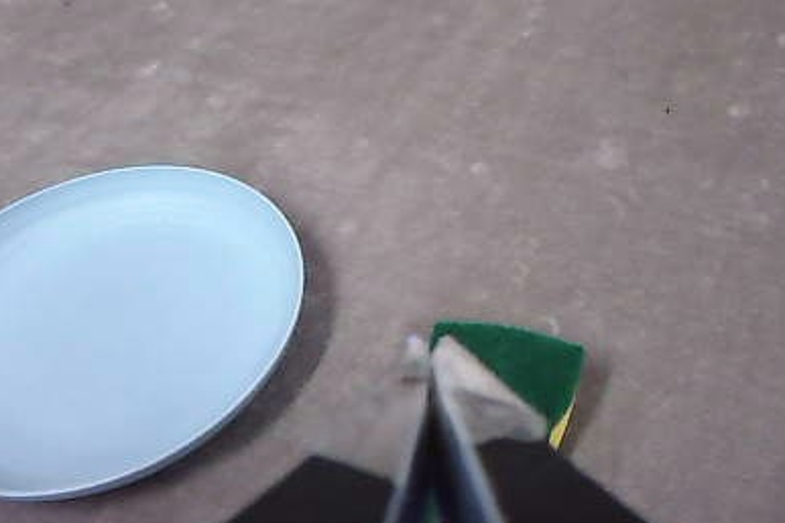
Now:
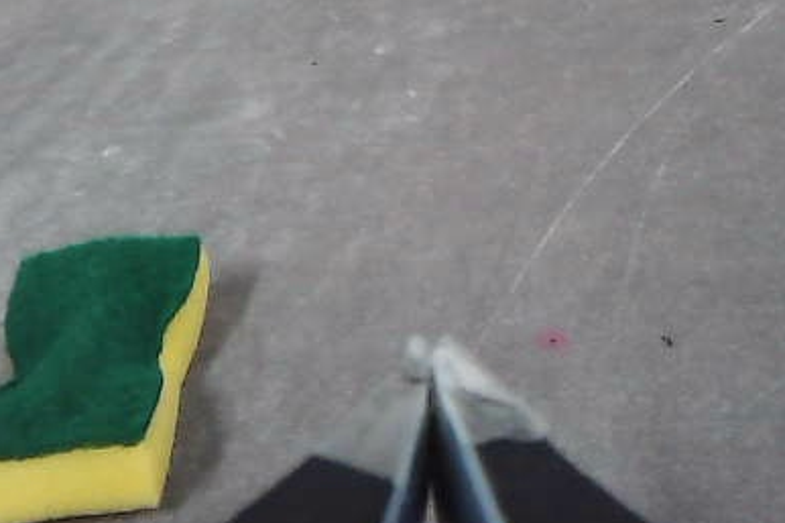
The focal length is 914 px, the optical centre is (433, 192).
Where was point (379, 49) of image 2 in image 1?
[734, 110]
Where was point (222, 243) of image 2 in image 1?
[581, 317]
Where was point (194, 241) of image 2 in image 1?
[577, 350]
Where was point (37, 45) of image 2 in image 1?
[405, 4]
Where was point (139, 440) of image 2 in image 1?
out of view
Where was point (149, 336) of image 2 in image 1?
hidden
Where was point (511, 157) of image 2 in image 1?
out of view
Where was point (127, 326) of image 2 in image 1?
hidden
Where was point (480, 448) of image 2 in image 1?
on the gripper
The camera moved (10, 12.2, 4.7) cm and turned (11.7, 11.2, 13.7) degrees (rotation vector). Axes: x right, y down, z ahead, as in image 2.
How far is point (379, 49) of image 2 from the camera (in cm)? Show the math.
Same point in image 1: (734, 110)
Lens distortion: small
Without the rotation = (734, 110) rotated by (-11.7, -11.2, -13.7) degrees = (541, 250)
Shift in y = 250 - 49 = 201 px
Pixels from centre = 250 - 192 = 58 px
Depth = (focal length * move down - pixels from centre * move ahead) / shift = (914 * 12.2 - 58 * 4.7) / 201 = (11150.8 - 272.6) / 201 = 10878.2 / 201 = 54.1 cm
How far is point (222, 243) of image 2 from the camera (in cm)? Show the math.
Same point in image 1: (581, 317)
Lens distortion: small
Without the rotation = (581, 317) rotated by (-11.7, -11.2, -13.7) degrees = (454, 491)
Shift in y = 491 - 243 = 248 px
Pixels from centre = 491 - 192 = 299 px
Depth = (focal length * move down - pixels from centre * move ahead) / shift = (914 * 12.2 - 299 * 4.7) / 248 = (11150.8 - 1405.3) / 248 = 9745.5 / 248 = 39.3 cm
